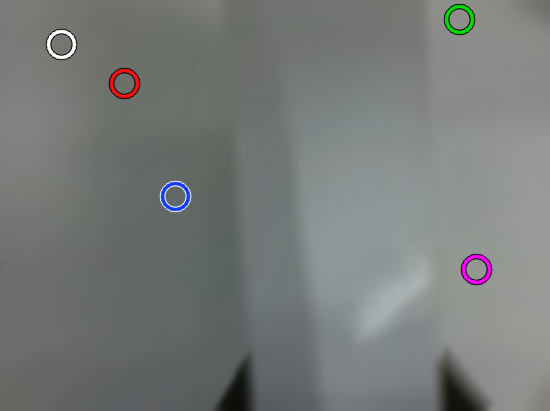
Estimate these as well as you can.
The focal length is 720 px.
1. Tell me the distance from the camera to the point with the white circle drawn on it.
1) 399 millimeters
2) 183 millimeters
2
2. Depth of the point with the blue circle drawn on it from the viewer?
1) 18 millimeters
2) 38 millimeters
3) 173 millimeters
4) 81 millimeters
3
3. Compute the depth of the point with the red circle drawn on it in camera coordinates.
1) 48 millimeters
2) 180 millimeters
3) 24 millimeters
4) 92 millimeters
2
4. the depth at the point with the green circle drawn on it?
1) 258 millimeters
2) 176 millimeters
2
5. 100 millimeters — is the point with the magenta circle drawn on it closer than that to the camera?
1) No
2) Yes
1
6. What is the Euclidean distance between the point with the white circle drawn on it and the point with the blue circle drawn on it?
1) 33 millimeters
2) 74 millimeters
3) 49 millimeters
3
